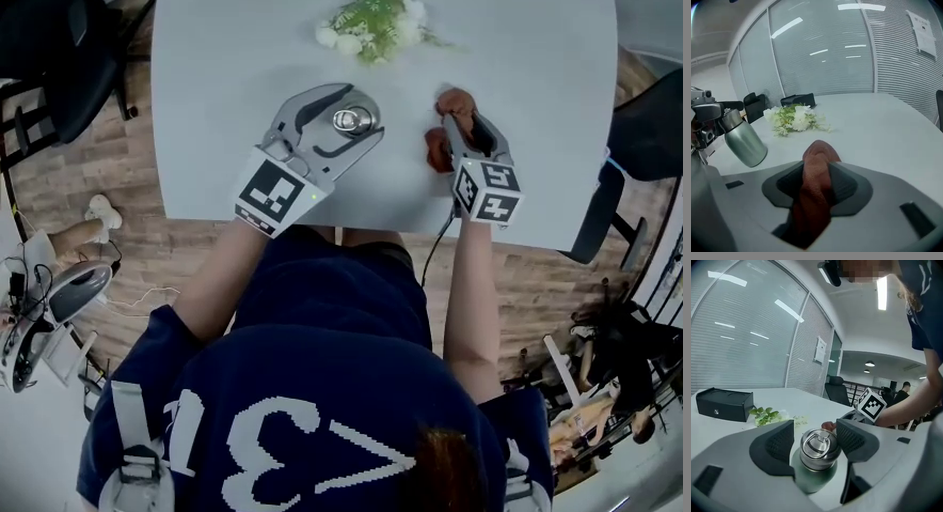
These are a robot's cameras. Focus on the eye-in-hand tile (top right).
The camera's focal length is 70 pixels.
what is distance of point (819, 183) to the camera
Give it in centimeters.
The camera is 7.5 centimeters from point (819, 183).
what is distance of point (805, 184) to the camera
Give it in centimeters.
The camera is 7.6 centimeters from point (805, 184).
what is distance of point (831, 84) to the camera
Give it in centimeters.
The camera is 70.3 centimeters from point (831, 84).
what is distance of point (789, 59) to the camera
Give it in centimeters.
The camera is 67.2 centimeters from point (789, 59).
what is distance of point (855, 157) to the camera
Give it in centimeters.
The camera is 12.6 centimeters from point (855, 157).
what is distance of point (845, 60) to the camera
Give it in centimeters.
The camera is 52.9 centimeters from point (845, 60).
